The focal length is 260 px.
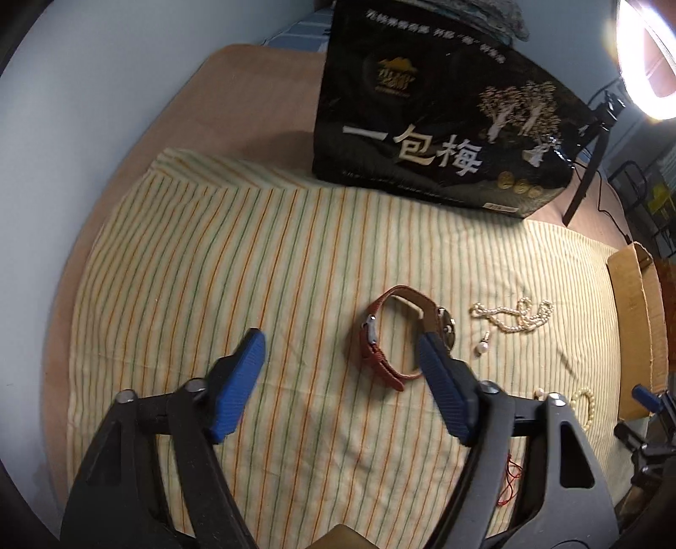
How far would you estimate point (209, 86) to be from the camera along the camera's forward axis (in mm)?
249

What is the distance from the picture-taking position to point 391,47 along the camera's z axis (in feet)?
0.381

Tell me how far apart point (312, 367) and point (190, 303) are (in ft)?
0.287

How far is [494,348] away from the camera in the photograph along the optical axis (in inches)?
6.69

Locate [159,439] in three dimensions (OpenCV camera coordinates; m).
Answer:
(-0.117, 0.113, 0.110)

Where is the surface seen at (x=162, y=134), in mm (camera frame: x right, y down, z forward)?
(-191, -144, 207)

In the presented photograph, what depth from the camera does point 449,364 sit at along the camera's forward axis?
87mm

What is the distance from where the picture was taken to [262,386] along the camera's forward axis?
13.9 cm

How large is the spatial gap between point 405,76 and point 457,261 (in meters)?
0.144

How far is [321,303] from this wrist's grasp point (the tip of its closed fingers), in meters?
0.036

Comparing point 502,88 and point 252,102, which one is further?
point 252,102

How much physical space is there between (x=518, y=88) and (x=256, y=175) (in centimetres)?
21.7

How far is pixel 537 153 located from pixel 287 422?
27.6 centimetres

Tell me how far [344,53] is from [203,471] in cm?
19.8

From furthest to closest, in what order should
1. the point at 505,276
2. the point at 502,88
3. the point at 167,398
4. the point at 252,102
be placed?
the point at 252,102
the point at 505,276
the point at 502,88
the point at 167,398

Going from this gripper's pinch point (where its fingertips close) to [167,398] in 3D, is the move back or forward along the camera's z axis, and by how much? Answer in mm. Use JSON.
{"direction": "back", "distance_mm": 67}

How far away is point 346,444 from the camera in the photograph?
5.19 inches

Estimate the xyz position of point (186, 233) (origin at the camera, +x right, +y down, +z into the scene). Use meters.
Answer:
(-0.110, -0.024, 0.164)

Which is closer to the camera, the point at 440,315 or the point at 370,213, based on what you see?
the point at 440,315

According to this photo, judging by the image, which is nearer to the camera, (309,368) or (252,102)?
(309,368)

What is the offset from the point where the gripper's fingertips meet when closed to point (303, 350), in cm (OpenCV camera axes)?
(-2.1, 1.6, 2.0)

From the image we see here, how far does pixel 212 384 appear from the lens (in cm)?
7.4

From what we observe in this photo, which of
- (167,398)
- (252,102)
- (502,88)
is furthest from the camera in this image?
(252,102)

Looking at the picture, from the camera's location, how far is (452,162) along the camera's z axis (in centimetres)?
17.7

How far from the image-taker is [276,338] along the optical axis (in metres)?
0.151

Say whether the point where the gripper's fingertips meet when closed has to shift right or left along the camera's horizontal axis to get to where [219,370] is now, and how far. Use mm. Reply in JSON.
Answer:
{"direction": "left", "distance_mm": 43}

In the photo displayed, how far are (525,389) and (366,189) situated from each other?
214 millimetres
